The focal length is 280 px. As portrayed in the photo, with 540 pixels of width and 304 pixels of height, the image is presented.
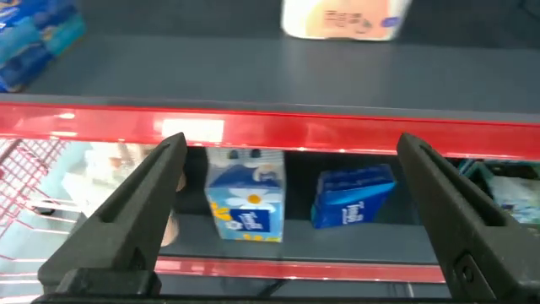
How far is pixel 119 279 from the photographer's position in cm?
6.3

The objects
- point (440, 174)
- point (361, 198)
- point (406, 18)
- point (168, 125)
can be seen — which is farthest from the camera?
point (361, 198)

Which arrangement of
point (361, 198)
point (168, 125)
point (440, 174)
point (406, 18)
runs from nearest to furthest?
point (440, 174) → point (168, 125) → point (406, 18) → point (361, 198)

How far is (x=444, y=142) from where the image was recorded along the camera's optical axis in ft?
0.860

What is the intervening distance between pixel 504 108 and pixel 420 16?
0.690ft

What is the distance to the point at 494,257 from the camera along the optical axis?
6.9 cm

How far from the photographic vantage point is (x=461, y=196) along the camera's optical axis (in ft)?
0.299

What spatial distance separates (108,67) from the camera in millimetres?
314

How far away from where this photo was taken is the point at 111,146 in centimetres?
47.8

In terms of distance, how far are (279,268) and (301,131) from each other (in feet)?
1.293

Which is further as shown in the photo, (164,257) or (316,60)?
(164,257)

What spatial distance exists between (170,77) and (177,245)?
0.410 metres

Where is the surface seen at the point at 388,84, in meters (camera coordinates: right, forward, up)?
(0.124, 0.293, 0.071)

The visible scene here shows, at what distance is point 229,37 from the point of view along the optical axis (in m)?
0.365

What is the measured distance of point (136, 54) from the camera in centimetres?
33.5

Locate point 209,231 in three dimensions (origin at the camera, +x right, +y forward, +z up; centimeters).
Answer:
(-13.4, 60.7, -17.6)

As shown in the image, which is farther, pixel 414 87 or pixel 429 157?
pixel 414 87

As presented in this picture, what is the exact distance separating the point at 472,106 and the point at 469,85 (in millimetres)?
40

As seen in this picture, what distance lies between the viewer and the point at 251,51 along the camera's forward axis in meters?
0.340

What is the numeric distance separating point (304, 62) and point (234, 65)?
3.14 inches

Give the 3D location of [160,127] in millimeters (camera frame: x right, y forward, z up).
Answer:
(-109, 273, 24)

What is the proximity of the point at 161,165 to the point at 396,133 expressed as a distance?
22.9cm

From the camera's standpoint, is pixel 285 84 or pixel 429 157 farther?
pixel 285 84
